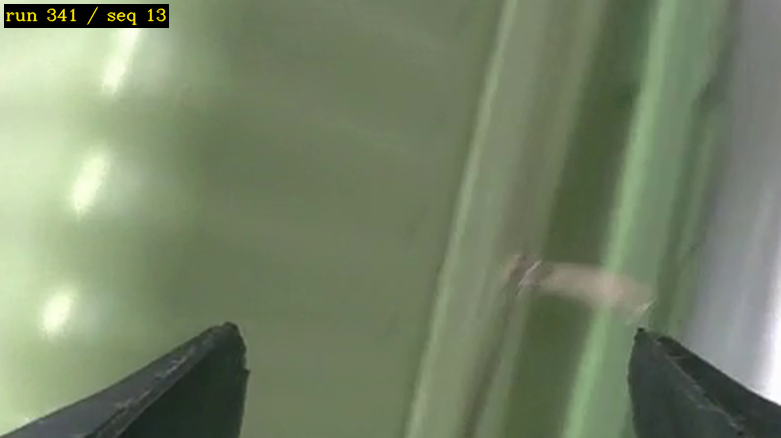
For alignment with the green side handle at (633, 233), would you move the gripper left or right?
Right
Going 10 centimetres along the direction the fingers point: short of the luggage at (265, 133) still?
No
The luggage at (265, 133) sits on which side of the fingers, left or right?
Left
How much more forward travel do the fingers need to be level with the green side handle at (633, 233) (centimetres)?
10.0 centimetres
